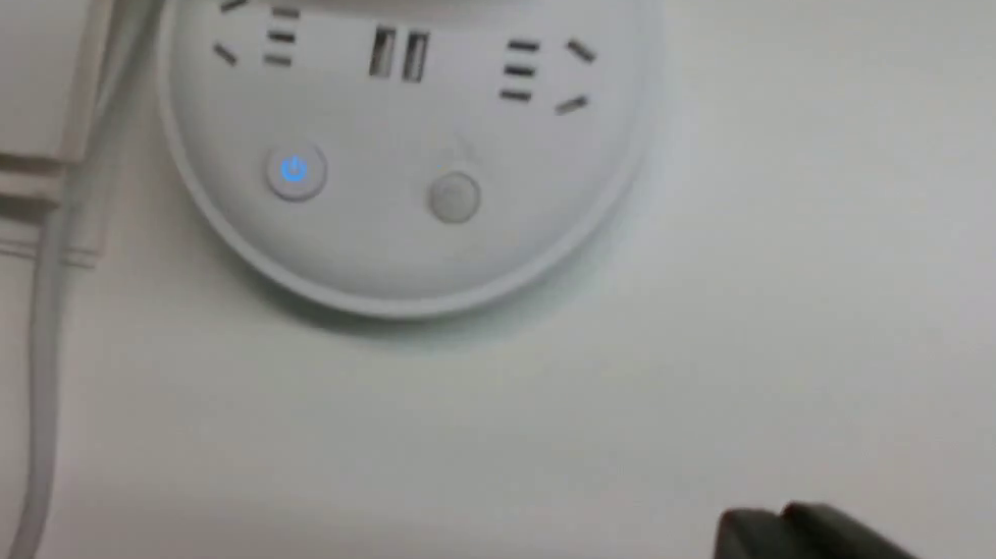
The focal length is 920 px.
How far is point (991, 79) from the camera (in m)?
0.255
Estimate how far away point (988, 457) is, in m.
0.247
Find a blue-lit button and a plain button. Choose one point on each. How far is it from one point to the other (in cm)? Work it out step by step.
Blue-lit button: at (293, 170), depth ≈ 24.0 cm
Plain button: at (453, 197), depth ≈ 23.6 cm
Gap in the image plane ≈ 4.2 cm
Depth gap = 24.0 - 23.6 = 0.4 cm
Straight-line distance = √(gap in the image plane² + depth gap²) = √(4.2² + 0.4²) = 4.2 cm
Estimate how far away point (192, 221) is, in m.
0.276
